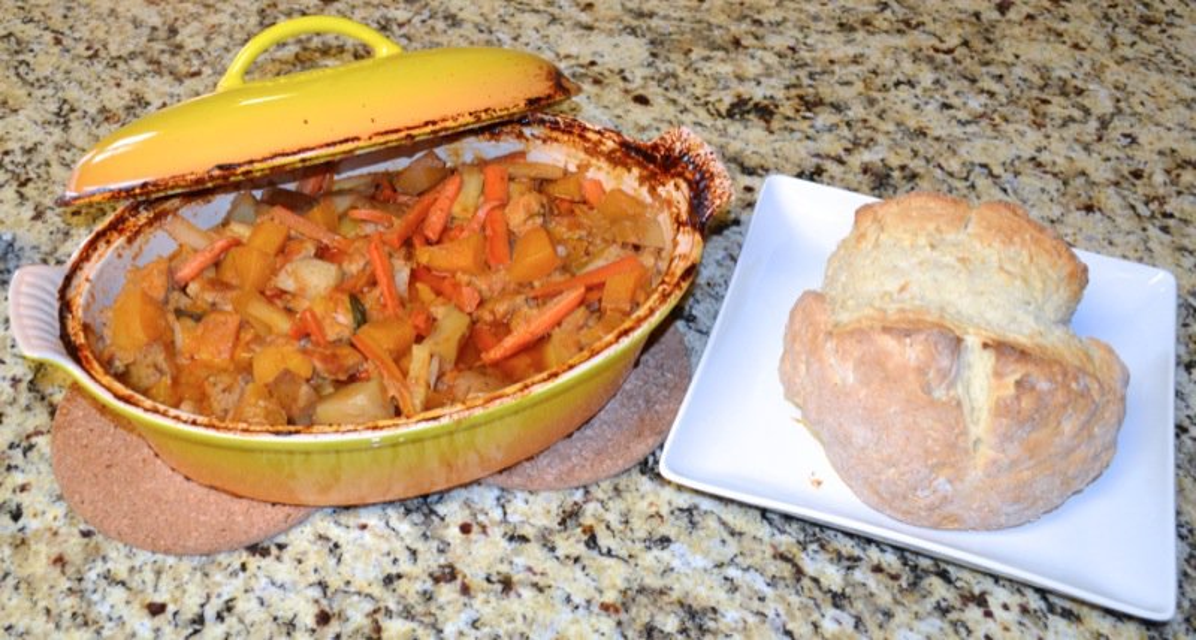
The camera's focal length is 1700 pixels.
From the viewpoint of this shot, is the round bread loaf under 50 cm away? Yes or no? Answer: no
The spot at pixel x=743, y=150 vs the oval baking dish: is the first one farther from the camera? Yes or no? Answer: yes
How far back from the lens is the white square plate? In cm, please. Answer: 85.5 cm
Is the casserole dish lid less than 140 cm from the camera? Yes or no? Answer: yes
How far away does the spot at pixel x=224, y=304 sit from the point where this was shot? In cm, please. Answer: 88.6 cm
